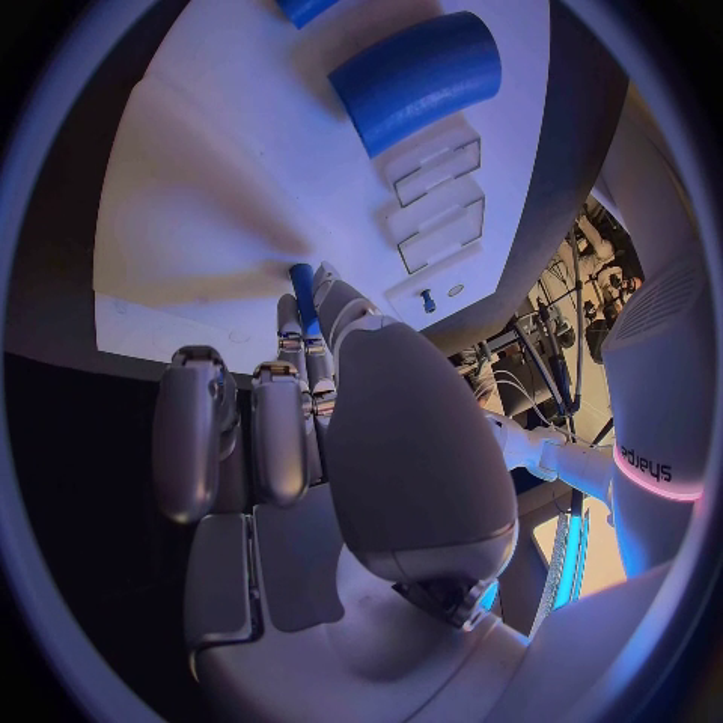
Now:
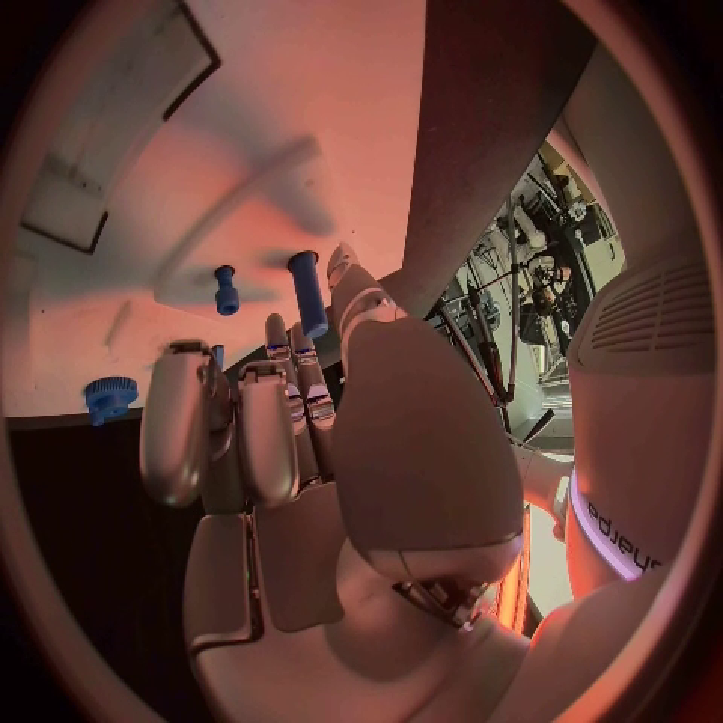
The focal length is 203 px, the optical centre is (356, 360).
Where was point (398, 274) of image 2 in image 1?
[489, 298]
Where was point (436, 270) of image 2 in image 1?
[514, 292]
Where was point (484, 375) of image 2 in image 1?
[553, 387]
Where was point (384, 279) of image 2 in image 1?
[482, 299]
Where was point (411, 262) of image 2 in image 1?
[500, 288]
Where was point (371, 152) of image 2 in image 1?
[494, 242]
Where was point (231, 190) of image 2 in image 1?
[445, 257]
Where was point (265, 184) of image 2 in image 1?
[458, 257]
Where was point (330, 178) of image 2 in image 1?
[477, 253]
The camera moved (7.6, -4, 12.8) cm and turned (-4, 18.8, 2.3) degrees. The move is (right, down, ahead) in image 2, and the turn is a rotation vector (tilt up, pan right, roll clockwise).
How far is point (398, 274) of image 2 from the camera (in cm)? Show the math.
Match in image 1: (489, 298)
Lens distortion: too large to triangulate
Depth: about 24.5 cm
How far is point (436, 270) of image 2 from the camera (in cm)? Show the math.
Match in image 1: (514, 292)
Lens distortion: too large to triangulate
Depth: about 28.3 cm
